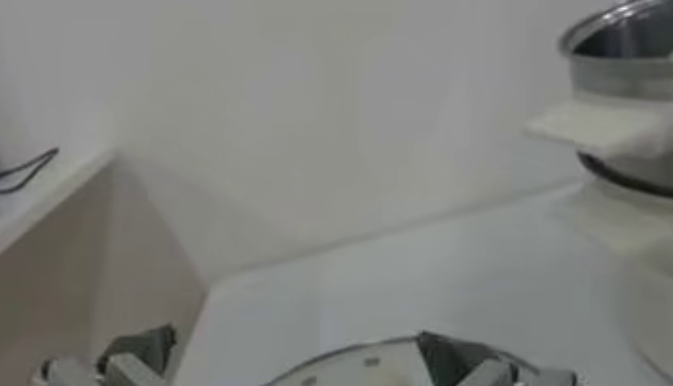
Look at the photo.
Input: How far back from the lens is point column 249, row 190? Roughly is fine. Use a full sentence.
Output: The camera sees point column 249, row 190 at a depth of 76 centimeters.
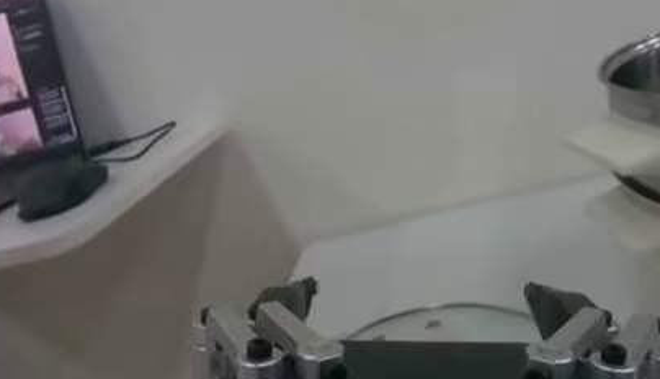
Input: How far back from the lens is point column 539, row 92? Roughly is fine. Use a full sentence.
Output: The camera sees point column 539, row 92 at a depth of 68 centimeters.
